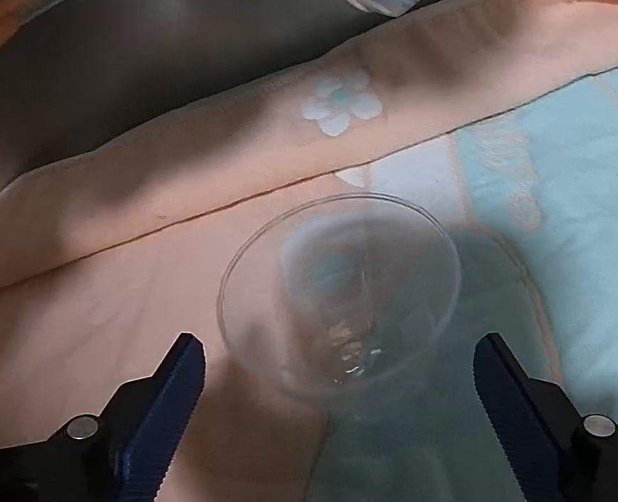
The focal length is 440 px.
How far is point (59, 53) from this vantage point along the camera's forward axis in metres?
0.213

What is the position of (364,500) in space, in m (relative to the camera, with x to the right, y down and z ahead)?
(0.016, 0.079, 0.122)

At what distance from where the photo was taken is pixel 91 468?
6.8cm

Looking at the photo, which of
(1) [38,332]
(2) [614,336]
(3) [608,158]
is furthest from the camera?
(1) [38,332]

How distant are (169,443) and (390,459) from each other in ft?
0.238

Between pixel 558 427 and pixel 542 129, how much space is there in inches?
6.60

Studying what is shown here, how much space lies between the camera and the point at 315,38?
9.47 inches

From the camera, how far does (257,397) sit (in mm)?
153

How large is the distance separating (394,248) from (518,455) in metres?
0.106

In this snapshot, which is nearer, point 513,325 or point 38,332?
point 513,325

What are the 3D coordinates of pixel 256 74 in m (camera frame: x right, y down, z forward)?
(-0.033, -0.107, 0.252)

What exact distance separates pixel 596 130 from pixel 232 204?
0.189 meters

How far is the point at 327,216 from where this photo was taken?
0.193 m

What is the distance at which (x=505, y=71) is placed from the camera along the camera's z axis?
0.674 feet

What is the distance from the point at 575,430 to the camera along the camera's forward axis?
0.228ft

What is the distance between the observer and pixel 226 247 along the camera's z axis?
0.200 metres

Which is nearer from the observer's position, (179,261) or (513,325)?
(513,325)
